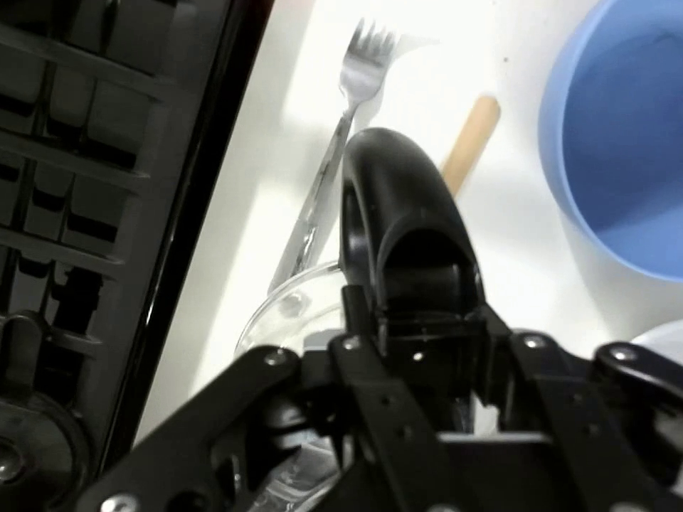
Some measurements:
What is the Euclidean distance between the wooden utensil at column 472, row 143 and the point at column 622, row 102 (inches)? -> From the wooden utensil at column 472, row 143 to the point at column 622, row 102 it is 3.6 inches.
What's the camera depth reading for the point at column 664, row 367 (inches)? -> Along the camera's viewing axis, the point at column 664, row 367 is 4.7 inches out.
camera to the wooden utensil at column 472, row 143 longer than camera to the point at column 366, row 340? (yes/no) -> Yes
